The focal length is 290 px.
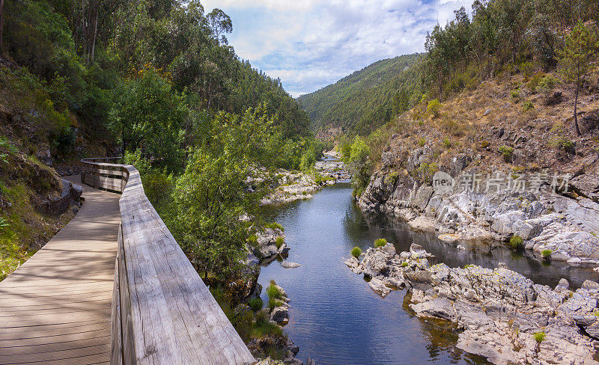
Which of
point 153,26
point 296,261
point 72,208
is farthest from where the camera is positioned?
point 153,26

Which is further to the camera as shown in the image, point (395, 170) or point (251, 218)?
point (395, 170)

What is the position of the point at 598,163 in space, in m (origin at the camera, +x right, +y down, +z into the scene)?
(26.50, -1.69, 26.12)

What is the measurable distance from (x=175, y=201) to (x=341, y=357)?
36.4 feet

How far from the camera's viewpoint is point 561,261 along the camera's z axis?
22.8m

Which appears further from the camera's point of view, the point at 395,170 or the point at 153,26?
the point at 395,170

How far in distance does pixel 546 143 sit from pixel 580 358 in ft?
81.9

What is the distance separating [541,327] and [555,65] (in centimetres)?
3916

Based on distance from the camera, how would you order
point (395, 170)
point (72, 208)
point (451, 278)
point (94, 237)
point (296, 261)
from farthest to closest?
1. point (395, 170)
2. point (296, 261)
3. point (451, 278)
4. point (72, 208)
5. point (94, 237)

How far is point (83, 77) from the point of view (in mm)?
23422

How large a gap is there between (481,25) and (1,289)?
62.7 meters

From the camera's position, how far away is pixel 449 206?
33.7 metres

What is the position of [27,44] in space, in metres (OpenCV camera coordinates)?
(-16.21, -8.23, 17.56)

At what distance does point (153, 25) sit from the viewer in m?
35.8

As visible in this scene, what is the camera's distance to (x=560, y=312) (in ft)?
50.8

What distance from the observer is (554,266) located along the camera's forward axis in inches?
868

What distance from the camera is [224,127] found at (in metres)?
19.3

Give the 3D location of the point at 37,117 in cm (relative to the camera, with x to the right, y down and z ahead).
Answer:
(-1270, -317, 1427)

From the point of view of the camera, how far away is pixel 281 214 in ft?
132

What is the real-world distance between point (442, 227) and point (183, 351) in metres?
35.2

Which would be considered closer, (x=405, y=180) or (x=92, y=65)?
(x=92, y=65)

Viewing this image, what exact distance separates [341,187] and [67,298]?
60.1m

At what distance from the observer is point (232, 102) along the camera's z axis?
67562 mm
